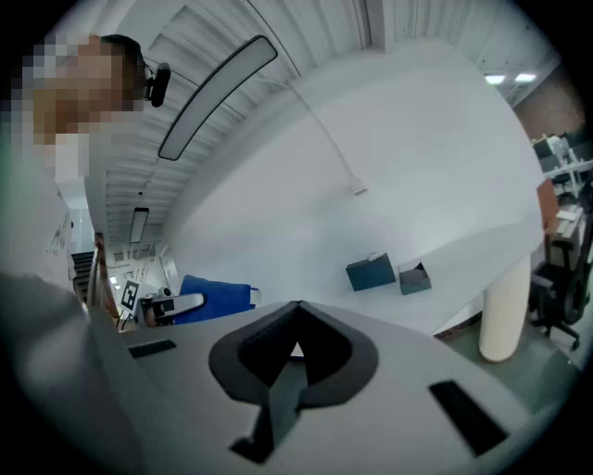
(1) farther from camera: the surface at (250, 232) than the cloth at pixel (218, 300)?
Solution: yes
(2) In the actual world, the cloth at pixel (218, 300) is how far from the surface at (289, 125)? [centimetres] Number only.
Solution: 126.7
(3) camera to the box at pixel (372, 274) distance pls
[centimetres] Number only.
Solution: 67.3
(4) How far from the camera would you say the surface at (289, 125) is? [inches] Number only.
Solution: 38.5
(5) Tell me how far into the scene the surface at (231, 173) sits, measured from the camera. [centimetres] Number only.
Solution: 126.9
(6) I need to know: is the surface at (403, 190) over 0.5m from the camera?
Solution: yes
